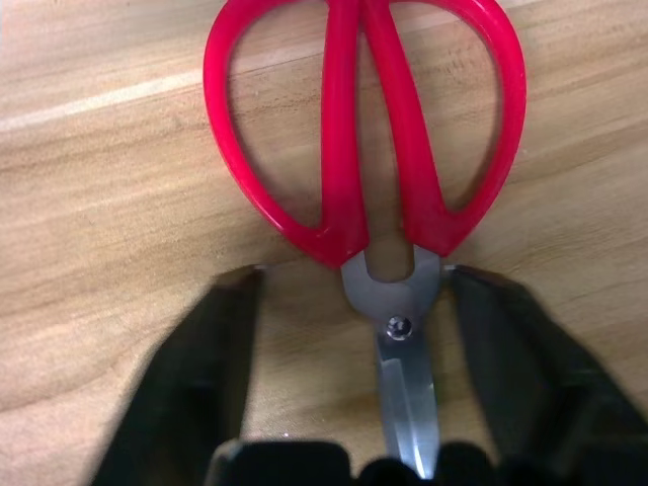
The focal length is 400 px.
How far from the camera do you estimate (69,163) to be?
0.111m

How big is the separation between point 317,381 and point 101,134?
9.1 centimetres

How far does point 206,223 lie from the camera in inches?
4.38

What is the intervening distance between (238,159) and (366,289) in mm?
48

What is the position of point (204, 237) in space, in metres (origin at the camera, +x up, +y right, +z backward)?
(0.002, -0.033, -0.111)

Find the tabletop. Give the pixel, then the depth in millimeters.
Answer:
(122,152), 112 millimeters

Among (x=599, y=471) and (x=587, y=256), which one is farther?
(x=587, y=256)

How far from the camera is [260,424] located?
104mm

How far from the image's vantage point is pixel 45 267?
4.22 inches

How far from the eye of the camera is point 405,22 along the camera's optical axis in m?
0.120

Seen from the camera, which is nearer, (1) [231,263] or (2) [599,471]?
(2) [599,471]

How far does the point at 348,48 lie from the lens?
0.109 meters

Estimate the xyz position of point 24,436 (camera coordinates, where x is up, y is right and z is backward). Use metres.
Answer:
(-0.049, -0.076, -0.102)

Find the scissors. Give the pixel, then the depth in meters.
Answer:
[377, 182], 0.115 meters

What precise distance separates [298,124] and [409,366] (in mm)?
73

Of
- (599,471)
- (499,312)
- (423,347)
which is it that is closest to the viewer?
(599,471)

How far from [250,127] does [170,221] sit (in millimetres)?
35

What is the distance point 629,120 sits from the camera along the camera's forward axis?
0.120 metres

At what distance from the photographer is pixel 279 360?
0.348 feet
